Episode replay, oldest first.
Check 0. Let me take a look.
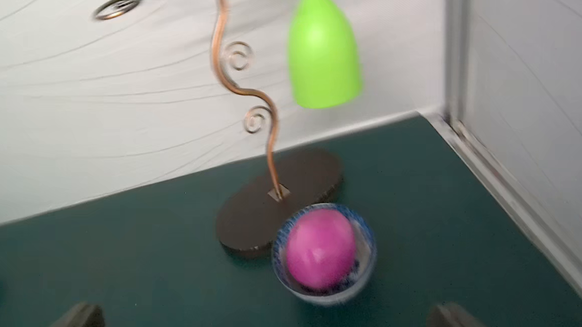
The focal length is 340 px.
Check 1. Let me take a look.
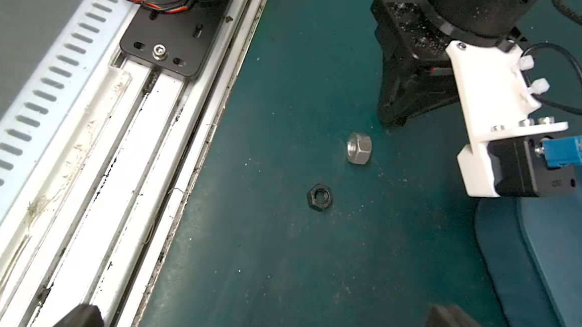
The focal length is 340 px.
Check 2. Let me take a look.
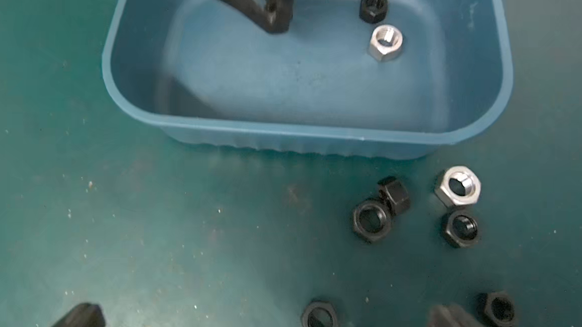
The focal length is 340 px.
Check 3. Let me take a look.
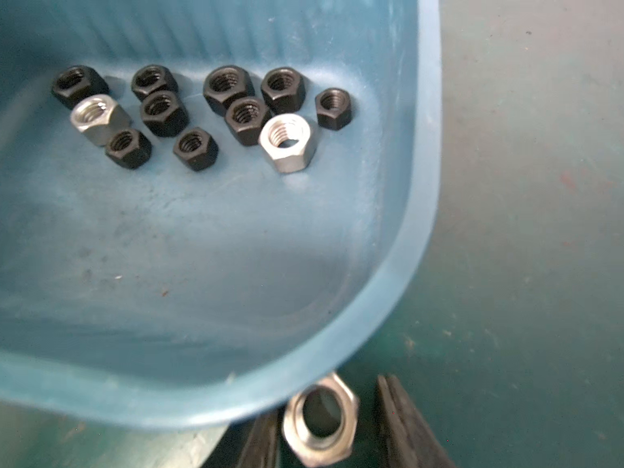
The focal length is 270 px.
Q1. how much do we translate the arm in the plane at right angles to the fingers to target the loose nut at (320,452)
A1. 0 millimeters to the left and 4 millimeters down.

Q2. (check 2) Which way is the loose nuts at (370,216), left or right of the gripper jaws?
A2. Right.

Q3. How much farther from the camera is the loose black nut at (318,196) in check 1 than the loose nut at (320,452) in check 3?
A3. 207 millimeters.

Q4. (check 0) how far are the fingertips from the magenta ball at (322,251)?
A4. 283 millimeters.

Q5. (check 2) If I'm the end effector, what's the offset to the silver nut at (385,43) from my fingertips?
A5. 105 millimeters to the right, 24 millimeters up and 224 millimeters forward.

